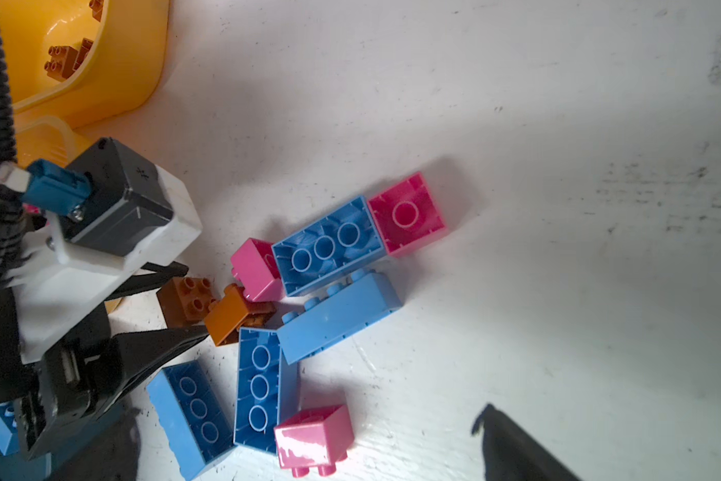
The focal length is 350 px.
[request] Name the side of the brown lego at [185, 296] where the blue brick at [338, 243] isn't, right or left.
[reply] Left.
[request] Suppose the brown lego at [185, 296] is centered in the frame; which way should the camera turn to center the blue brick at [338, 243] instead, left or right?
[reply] Right.
